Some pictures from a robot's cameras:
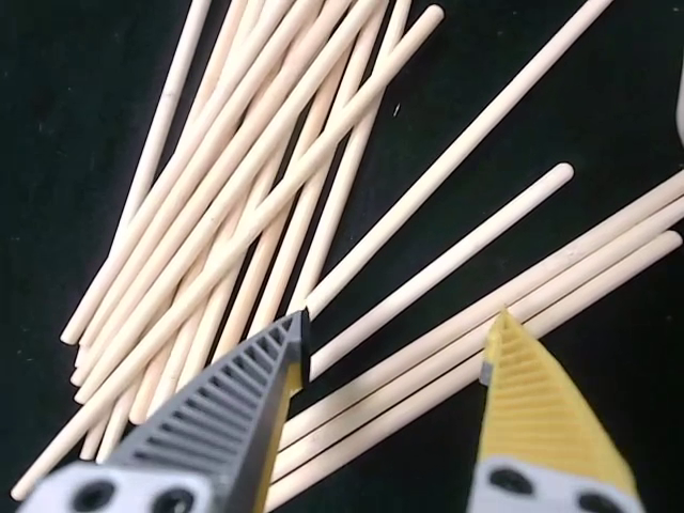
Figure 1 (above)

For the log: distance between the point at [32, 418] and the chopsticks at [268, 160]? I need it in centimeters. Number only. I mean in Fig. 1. 11.4
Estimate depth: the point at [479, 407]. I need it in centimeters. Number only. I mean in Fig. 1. 13.8
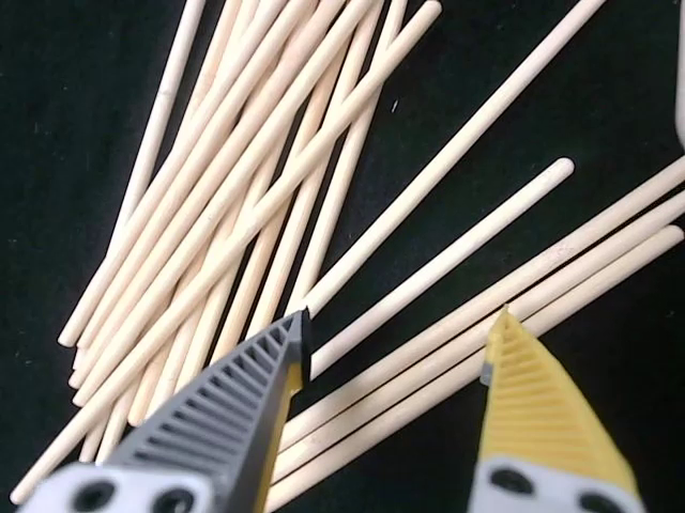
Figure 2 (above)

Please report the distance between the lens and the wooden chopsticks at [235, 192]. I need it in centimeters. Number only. 15.4
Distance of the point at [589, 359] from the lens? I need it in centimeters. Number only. 13.5
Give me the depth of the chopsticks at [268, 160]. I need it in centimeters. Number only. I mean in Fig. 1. 15.7
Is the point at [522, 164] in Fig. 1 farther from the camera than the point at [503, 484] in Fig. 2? Yes.
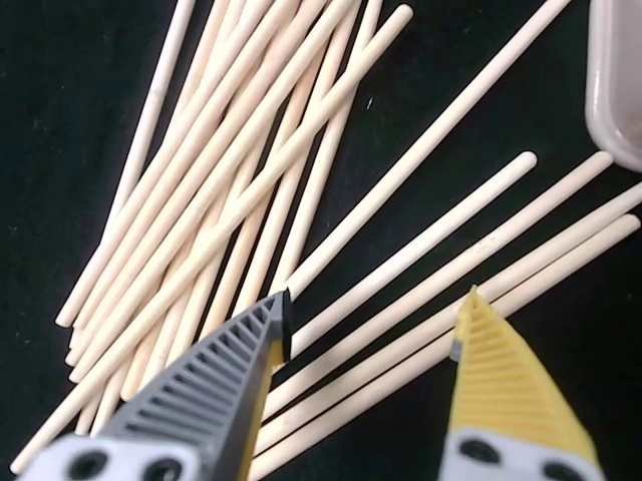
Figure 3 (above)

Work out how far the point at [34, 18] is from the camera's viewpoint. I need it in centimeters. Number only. 18.4
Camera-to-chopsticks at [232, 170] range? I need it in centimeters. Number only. 15.6
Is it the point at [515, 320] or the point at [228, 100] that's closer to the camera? point at [515, 320]
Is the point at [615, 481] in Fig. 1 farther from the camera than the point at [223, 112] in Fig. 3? No.
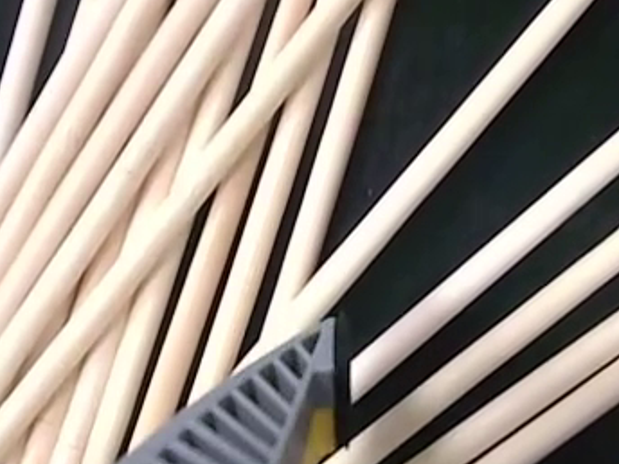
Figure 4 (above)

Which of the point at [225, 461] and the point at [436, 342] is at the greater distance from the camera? point at [436, 342]
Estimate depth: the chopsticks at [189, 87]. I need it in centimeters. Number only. 15.4
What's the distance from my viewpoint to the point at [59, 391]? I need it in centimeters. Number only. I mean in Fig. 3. 15.8
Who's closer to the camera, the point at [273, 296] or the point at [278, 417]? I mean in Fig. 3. point at [273, 296]
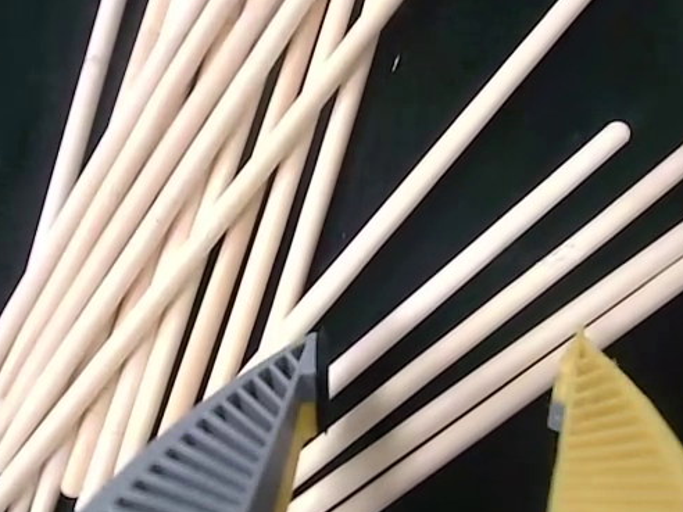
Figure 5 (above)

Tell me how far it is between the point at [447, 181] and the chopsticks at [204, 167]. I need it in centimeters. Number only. 5.8
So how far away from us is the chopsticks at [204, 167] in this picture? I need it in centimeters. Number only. 15.3
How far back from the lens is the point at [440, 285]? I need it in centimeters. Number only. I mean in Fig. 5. 14.0
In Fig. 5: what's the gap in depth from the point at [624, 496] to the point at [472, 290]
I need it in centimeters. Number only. 5.5
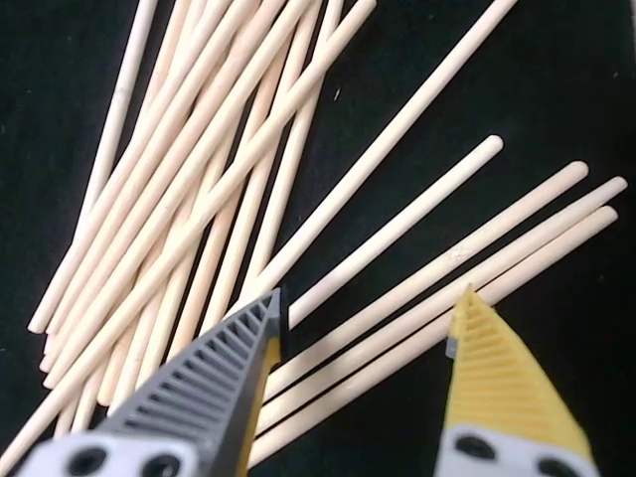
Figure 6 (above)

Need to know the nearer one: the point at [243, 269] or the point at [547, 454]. point at [547, 454]
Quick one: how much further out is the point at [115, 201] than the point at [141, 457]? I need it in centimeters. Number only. 8.6
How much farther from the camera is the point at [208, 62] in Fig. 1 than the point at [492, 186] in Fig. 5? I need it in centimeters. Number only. 2.3
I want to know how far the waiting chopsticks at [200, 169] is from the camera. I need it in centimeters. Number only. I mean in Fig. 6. 15.2
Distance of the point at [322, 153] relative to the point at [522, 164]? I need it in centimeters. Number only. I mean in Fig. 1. 6.1
